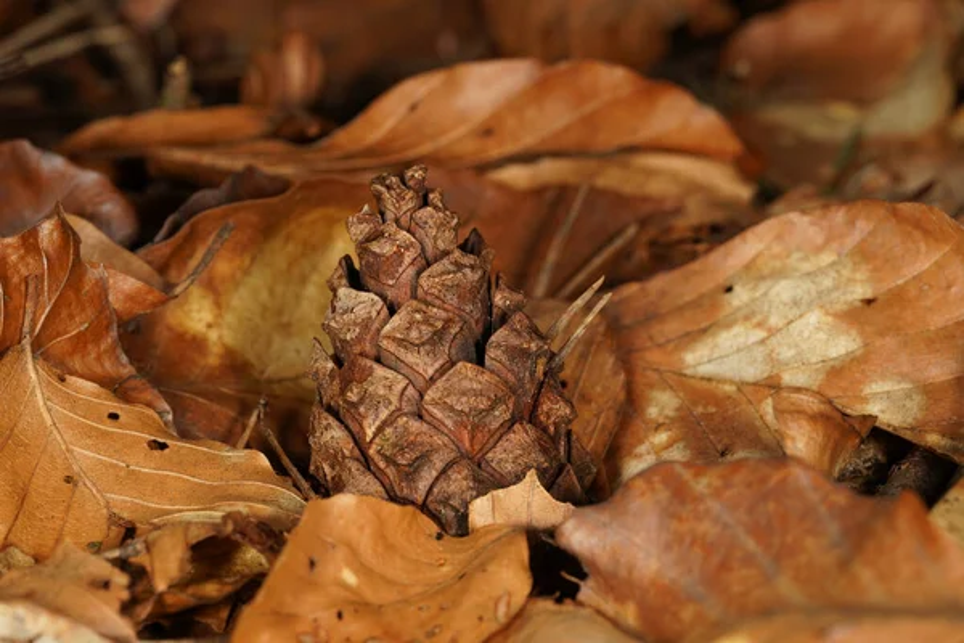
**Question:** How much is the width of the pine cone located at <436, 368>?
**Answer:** 3.4 cm

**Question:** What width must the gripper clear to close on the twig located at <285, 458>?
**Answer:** 0.1 cm

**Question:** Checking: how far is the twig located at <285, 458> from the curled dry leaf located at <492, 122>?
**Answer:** 9.3 cm

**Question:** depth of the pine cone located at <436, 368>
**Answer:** 19.3 cm

